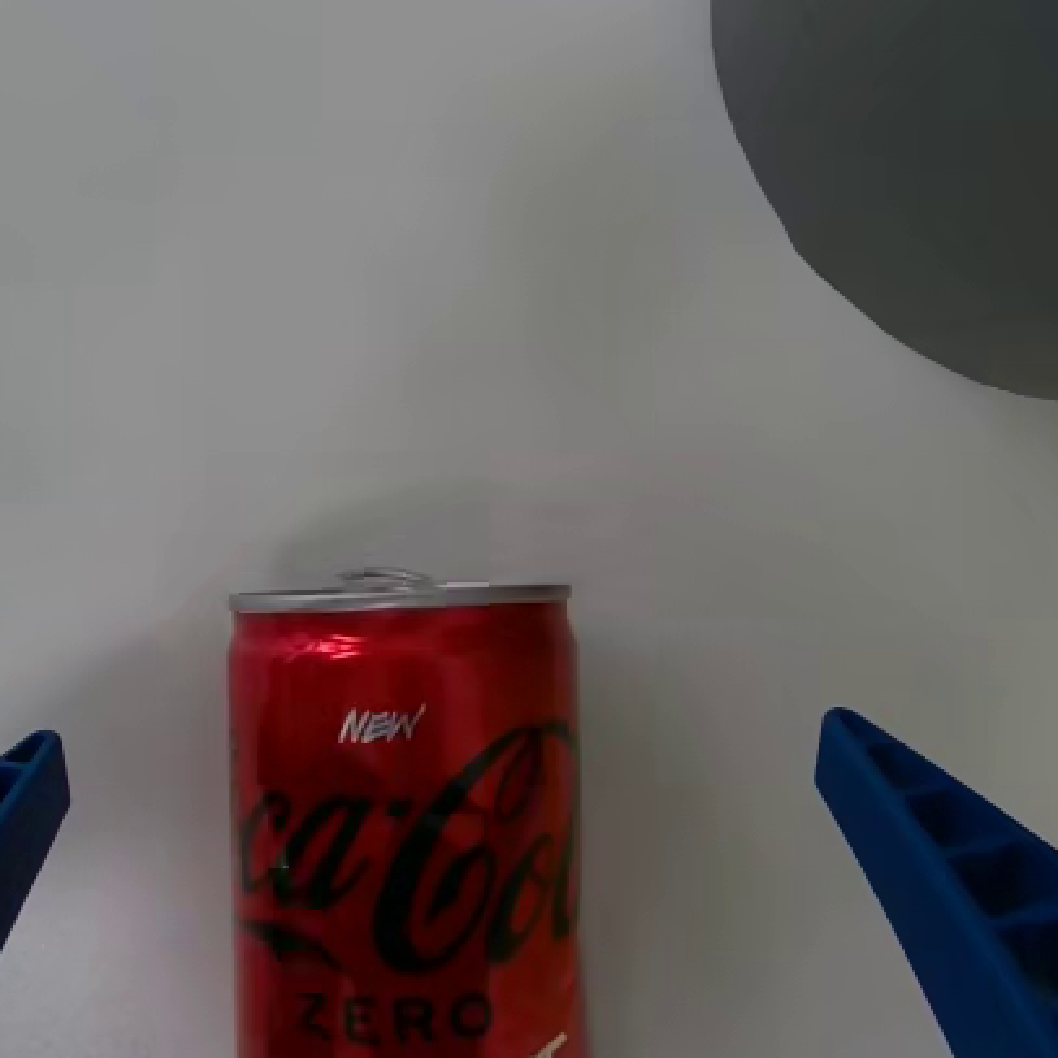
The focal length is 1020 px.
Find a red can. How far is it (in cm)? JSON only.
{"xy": [409, 921], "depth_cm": 12.6}
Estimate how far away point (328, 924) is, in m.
0.128
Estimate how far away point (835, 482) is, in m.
0.197
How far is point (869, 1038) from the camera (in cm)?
18.5
